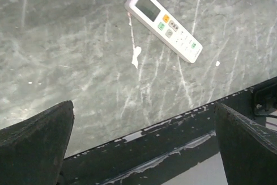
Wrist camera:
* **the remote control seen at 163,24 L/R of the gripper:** Right
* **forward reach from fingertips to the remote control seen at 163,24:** 21.3 cm
